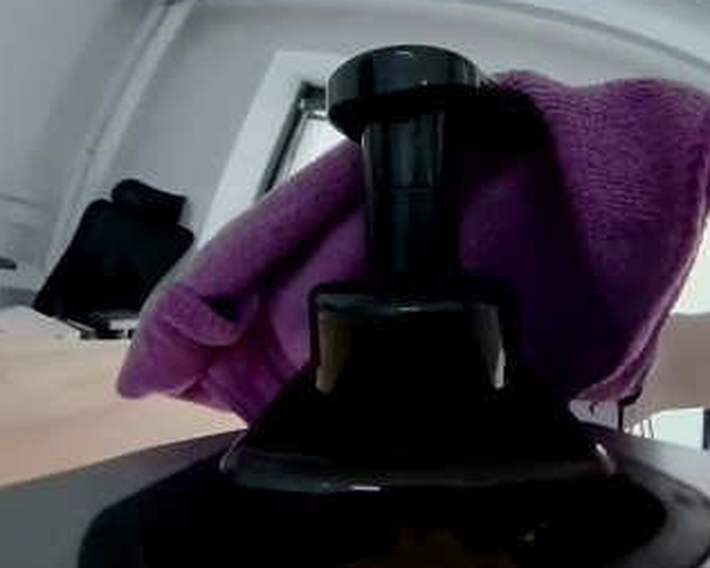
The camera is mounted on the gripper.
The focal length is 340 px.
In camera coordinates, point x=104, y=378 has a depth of 426 mm.
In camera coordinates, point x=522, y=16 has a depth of 944 mm.
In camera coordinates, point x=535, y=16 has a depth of 911 mm.
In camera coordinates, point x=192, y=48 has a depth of 1578 mm.
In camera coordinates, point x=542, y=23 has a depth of 928 mm.
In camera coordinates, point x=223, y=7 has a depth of 1517 mm.
